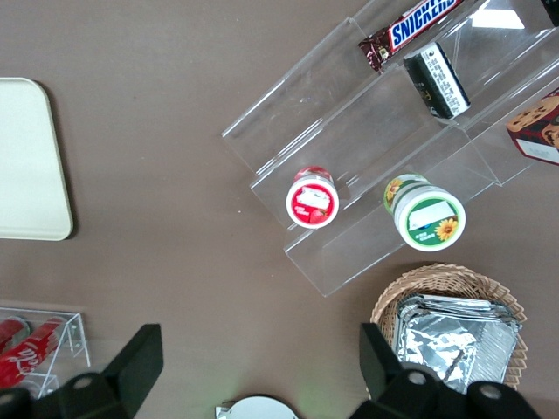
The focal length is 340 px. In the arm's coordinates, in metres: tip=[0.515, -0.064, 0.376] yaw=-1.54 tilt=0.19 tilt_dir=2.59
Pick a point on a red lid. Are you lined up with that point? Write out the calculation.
Red lid: at (311, 197)
Going straight down, the gripper lands at: (295, 204)
Gap right in the image: about 0.016 m
Gap up in the image: about 0.008 m
Image right, in the arm's axes = (cos(yaw), sin(yaw)) = (cos(-1.54), sin(-1.54)) = (0.031, -1.000)
Image up, in the arm's axes = (-sin(yaw), cos(yaw)) = (1.000, 0.031)
Move = gap right * image right + gap up * image up = 0.016 * (0.031, -1.000) + 0.008 * (1.000, 0.031) = (0.008, -0.016) m
Goal = tip + move = (0.515, -0.064) + (0.008, -0.016) = (0.523, -0.080) m
Length of the move = sqrt(0.008^2 + (-0.016)^2) = 0.018 m
Lined up (within 0.02 m)? 0.018 < 0.02, so yes
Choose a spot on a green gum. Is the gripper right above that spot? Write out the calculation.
Green gum: at (428, 213)
Going straight down, the gripper lands at: (295, 204)
Gap right in the image: about 0.114 m
Gap up in the image: about 0.010 m (measured parallel to the ground, though from here the point appears below the landing spot)
Image right, in the arm's axes = (cos(yaw), sin(yaw)) = (cos(-1.54), sin(-1.54)) = (0.031, -1.000)
Image up, in the arm's axes = (-sin(yaw), cos(yaw)) = (1.000, 0.031)
Move = gap right * image right + gap up * image up = 0.114 * (0.031, -1.000) + 0.010 * (1.000, 0.031) = (0.014, -0.114) m
Goal = tip + move = (0.515, -0.064) + (0.014, -0.114) = (0.529, -0.178) m
Length of the move = sqrt(0.014^2 + (-0.114)^2) = 0.115 m
Lined up (within 0.02 m)? 0.115 >= 0.02, so no
